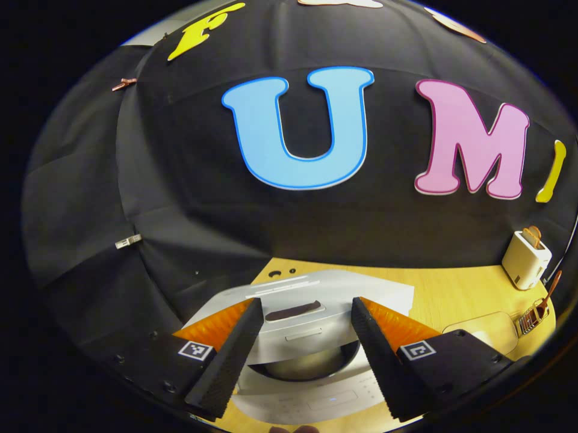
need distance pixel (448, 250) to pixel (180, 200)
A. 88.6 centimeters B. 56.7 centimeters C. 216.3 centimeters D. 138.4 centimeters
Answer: A
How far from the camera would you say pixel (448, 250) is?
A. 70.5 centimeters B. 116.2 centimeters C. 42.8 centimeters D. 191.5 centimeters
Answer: C
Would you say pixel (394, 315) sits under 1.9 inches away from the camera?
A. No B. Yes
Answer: A
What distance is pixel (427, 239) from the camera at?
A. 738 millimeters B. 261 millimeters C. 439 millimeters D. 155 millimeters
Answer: C
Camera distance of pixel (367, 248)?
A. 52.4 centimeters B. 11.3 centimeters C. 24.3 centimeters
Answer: A
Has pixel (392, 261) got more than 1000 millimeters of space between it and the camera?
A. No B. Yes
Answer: A
